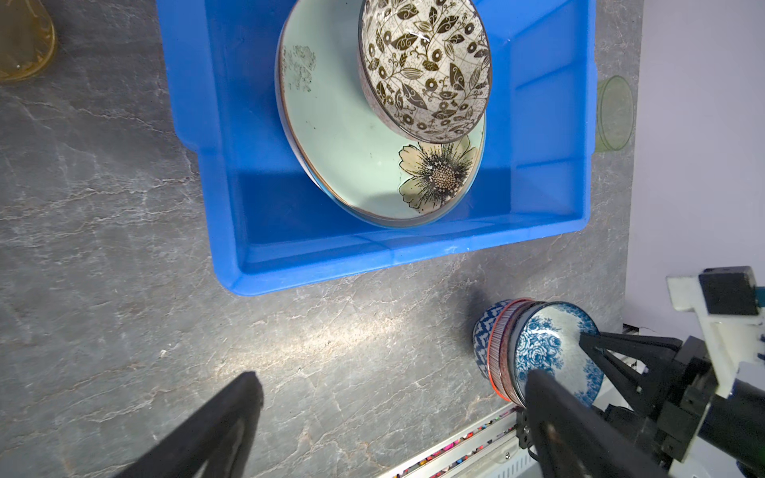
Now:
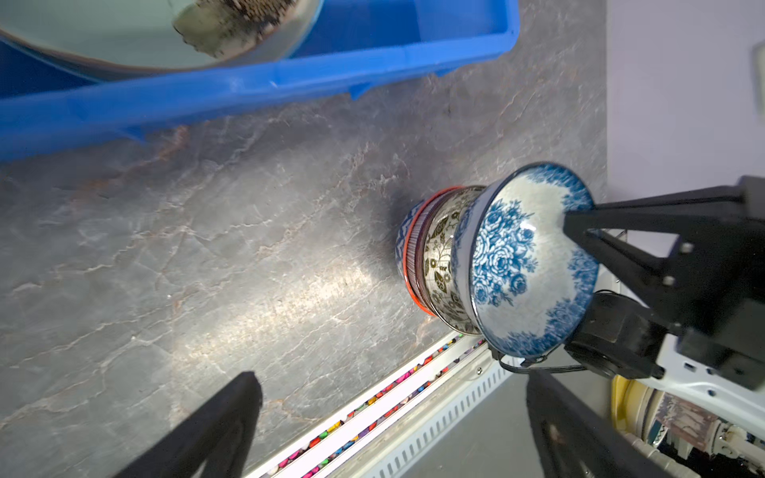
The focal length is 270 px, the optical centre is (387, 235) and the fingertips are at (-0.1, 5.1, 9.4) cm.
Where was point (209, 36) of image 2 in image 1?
[415, 197]
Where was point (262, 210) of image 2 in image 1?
[393, 292]
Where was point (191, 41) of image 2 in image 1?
[406, 200]
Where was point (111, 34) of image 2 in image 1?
[374, 195]
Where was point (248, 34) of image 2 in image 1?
[436, 199]
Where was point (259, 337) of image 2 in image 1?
[367, 387]
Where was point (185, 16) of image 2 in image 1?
[405, 185]
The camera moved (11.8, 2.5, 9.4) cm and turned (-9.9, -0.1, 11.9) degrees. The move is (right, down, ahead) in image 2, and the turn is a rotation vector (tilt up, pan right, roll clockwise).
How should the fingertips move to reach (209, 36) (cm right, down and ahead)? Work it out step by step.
In image 1: (415, 197)
Lens distortion: small
With the camera's turn undone = (415, 197) rotated by (9.9, 0.1, -11.9) degrees = (403, 143)
Disparity in x = 403 − 209 = 194 px
Pixels from centre = 403 − 387 = 16 px
Depth = (focal length × move right − pixels from centre × move ahead) ÷ disparity = (270 × 11.8 − 16 × 9.4) ÷ 194 = (3186 − 150.4) ÷ 194 = 3035.6 ÷ 194 = 15.6 cm
Right of the camera ≈ -10.3 cm
Down from the camera ≈ -10.8 cm
From the fingertips = (right, down, depth) − fingertips = (-10.3, -10.8, 15.6) − (-0.1, 5.1, 9.4) = (-10.2, -15.9, 6.2) cm
Is that point where the fingertips would close? no
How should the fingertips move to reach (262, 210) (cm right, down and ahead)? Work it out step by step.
In image 1: (393, 292)
Lens distortion: small
With the camera's turn undone = (393, 292) rotated by (9.9, 0.1, -11.9) degrees = (400, 242)
Disparity in x = 400 − 262 = 138 px
Pixels from centre = 400 − 387 = 13 px
Depth = (focal length × move right − pixels from centre × move ahead) ÷ disparity = (270 × 11.8 − 13 × 9.4) ÷ 138 = (3186 − 122.2) ÷ 138 = 3063.8 ÷ 138 = 22.2 cm
Right of the camera ≈ -10.3 cm
Down from the camera ≈ -1.9 cm
From the fingertips = (right, down, depth) − fingertips = (-10.3, -1.9, 22.2) − (-0.1, 5.1, 9.4) = (-10.2, -7.0, 12.8) cm
Is that point where the fingertips would close? no
